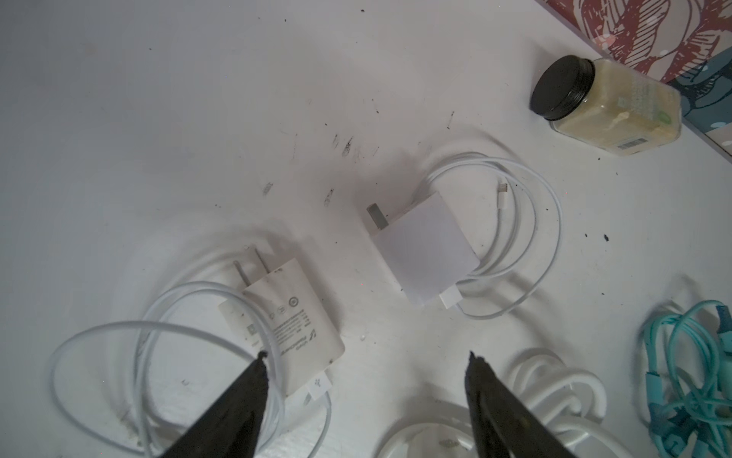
<question>Compare the depth of the jar seen at (606,107) and the surface at (140,14); which is closer to the camera? Reply in plain English.</question>
<answer>It's the surface at (140,14).</answer>
<question>does the surface at (471,152) sit further than 11 inches away from the lens
(yes/no)</question>
<answer>No.</answer>
<question>Checking: how far is the surface at (124,199) from my camera right now? Reply in plain English.</question>
<answer>About 5.9 inches from the camera.</answer>
<question>From where this photo was taken, how far away is the surface at (121,397)? Reply in plain English.</question>
<answer>The surface at (121,397) sits about 5.5 inches away.</answer>
<question>Tell me how far into the scene the surface at (663,33) sits, measured from the camera. Reply in plain English.</question>
<answer>Roughly 10.0 inches from the viewpoint.</answer>
<question>What distance separates the surface at (188,422) from the camera? Reply in plain English.</question>
<answer>It's about 5.7 inches away.</answer>
<question>Need depth of the surface at (403,206) from the camera. Reply in plain English.</question>
<answer>The camera is 7.5 inches from the surface at (403,206).</answer>
